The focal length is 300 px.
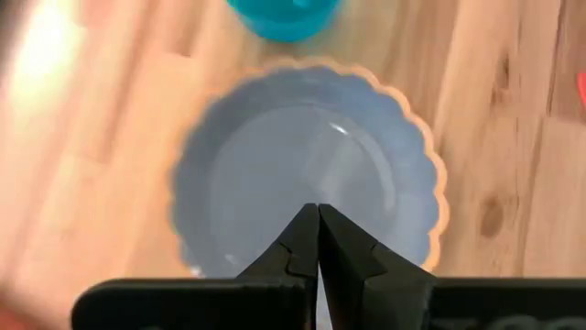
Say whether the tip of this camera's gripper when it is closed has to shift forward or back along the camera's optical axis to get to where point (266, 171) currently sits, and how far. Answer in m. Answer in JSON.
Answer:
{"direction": "forward", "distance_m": 0.142}

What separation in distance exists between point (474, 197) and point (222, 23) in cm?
26.9

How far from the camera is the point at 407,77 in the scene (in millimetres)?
260

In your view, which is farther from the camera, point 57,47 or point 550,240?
point 57,47

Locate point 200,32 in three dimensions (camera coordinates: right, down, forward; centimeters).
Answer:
(-8.6, -12.3, 26.8)

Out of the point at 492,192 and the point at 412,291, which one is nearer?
the point at 412,291

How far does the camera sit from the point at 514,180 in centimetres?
24.8

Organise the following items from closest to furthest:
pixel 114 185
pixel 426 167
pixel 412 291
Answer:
pixel 412 291 < pixel 426 167 < pixel 114 185

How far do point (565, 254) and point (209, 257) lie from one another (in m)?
0.29

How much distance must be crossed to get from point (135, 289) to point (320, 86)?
23.1cm

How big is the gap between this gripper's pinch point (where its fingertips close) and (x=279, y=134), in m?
0.15

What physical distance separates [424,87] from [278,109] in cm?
12.9

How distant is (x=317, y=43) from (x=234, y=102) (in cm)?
9.2

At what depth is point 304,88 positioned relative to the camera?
9.75 inches

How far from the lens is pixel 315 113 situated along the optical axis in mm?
252

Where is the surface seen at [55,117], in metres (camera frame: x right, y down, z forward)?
(-0.213, -0.045, 0.261)

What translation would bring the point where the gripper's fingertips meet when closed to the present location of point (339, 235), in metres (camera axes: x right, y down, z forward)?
(0.002, -0.001, -0.030)

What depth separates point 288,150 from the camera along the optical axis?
0.25 meters

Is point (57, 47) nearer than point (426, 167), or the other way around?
point (426, 167)

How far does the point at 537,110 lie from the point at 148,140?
13.33 inches

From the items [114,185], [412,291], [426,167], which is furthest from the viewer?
[114,185]

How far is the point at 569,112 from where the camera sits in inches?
9.98

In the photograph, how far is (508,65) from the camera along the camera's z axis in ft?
0.85

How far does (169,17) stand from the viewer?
0.887ft

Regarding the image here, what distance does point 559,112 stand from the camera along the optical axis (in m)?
0.25

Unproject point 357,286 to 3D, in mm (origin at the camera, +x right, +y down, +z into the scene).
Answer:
(13, 25, 62)

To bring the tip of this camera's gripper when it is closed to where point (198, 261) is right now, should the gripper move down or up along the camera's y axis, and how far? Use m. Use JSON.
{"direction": "down", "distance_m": 0.056}
